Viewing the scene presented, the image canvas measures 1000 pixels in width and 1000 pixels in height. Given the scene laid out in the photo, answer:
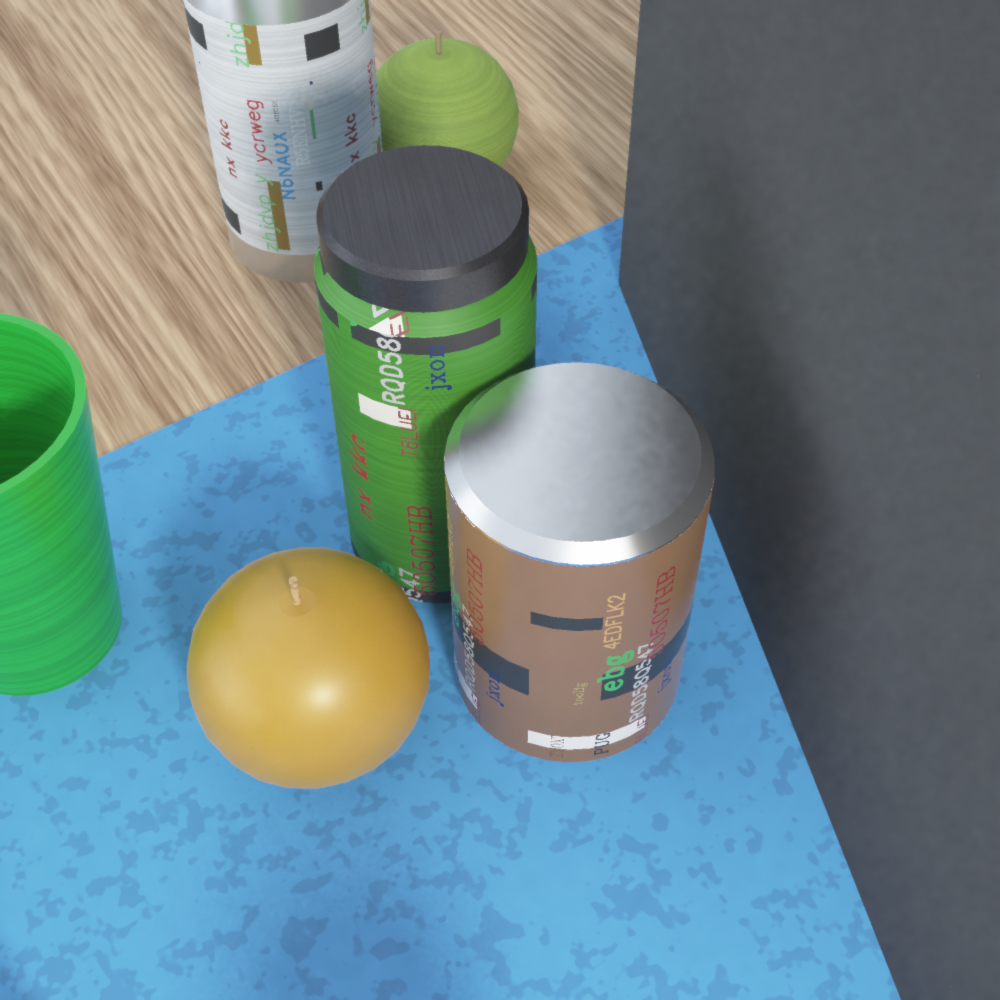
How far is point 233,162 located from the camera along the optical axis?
553mm

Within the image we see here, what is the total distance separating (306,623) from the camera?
39.5cm

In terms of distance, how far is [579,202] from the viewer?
62.6 centimetres

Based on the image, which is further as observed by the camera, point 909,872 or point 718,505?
point 718,505

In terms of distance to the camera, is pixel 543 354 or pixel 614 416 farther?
pixel 543 354

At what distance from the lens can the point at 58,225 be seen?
61.7 cm

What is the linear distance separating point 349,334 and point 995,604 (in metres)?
0.19

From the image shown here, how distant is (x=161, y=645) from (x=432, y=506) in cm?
11.0

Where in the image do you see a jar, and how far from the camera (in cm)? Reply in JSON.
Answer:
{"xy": [417, 336], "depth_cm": 38.0}

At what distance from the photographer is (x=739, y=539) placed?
1.557 ft

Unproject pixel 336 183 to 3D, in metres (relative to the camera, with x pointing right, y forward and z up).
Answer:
(-0.046, 0.392, 0.089)

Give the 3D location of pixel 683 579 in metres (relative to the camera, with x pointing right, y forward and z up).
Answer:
(0.051, 0.387, -0.022)

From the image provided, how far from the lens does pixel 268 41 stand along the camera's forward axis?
1.655 ft

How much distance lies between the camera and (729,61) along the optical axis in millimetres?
409

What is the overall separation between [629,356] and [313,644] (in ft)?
0.72

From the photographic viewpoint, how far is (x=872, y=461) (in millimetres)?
351

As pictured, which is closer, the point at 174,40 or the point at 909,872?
the point at 909,872

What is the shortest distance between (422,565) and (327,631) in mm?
70
